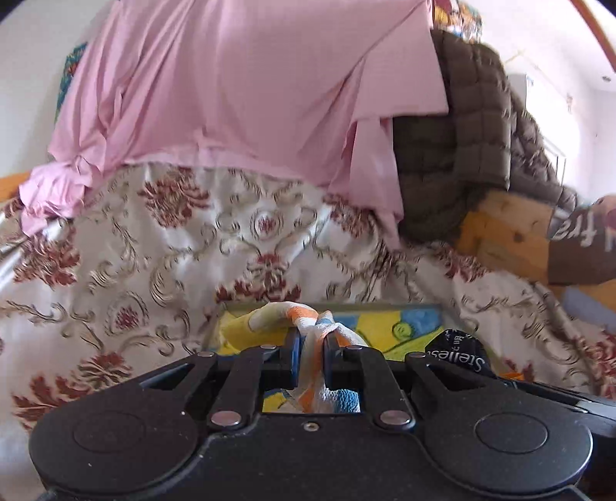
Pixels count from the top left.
Measured in 3D, the distance from the spot at pixel (559, 254) to the spot at pixel (377, 394) is 21.3 inches.
In this image, the depth of the spot at pixel (559, 254) is roughly 15.1 inches.
In this photo, of the spot at pixel (243, 71) and the spot at pixel (377, 394), the one closer to the camera is the spot at pixel (377, 394).
The spot at pixel (362, 210) lies at roughly 26.3 inches from the camera.
Out of the spot at pixel (350, 353) and the spot at pixel (123, 253), closest to the camera is the spot at pixel (350, 353).
Straight-line distance, the spot at pixel (243, 71) to the spot at pixel (241, 86): 2.4 inches.
